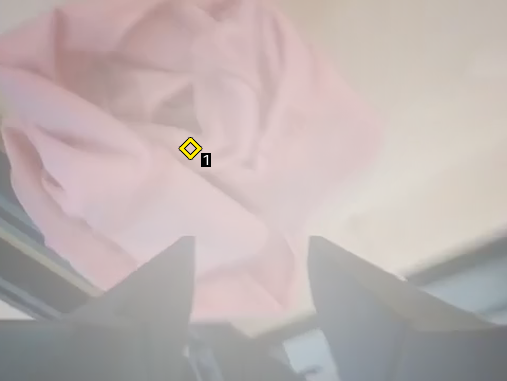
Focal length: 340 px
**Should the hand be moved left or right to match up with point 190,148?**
left

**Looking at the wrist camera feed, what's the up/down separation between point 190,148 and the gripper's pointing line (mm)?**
up by 29

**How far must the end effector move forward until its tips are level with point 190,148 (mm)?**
21

